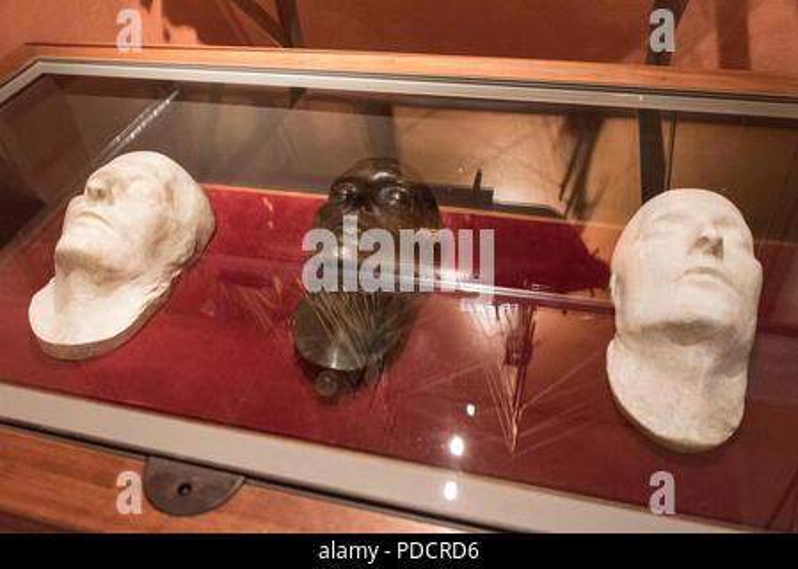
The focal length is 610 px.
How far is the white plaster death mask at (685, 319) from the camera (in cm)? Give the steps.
Endpoints: (693, 188), (673, 448)
Physical span ~ 38.0 cm
Span in pixels = sqrt((693 - 673)**2 + (448 - 188)**2) = 261 px
Distance = focal length * physical span / span in pixels = 610 * 38.0 / 261 = 88.8 cm
